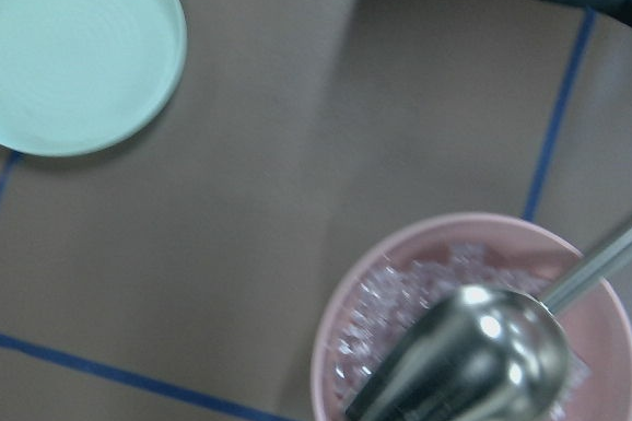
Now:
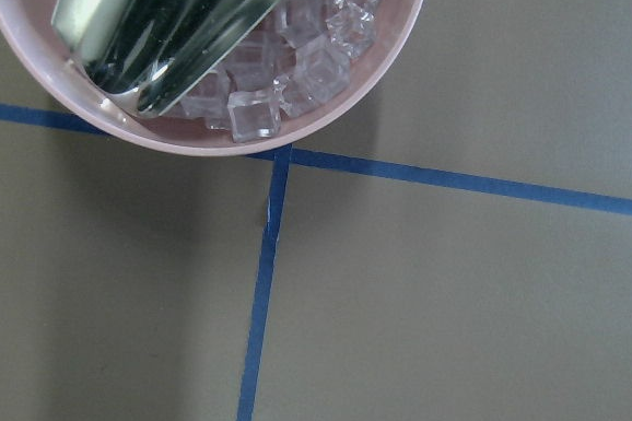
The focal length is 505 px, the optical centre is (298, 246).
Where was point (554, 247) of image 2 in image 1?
out of view
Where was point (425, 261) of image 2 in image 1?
out of view
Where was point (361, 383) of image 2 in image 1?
out of view
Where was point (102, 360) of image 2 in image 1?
out of view
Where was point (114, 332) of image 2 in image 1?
out of view
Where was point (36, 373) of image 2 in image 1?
out of view
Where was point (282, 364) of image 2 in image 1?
out of view
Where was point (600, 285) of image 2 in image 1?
out of view
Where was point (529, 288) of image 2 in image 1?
out of view
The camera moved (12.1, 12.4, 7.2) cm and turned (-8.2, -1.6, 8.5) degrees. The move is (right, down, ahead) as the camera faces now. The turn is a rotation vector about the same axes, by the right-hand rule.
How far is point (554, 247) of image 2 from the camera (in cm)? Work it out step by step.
Match in image 1: out of view, so can't triangulate
Depth ~ 33.7 cm
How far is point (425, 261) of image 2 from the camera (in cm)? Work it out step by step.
Match in image 1: out of view, so can't triangulate
Depth ~ 33.2 cm
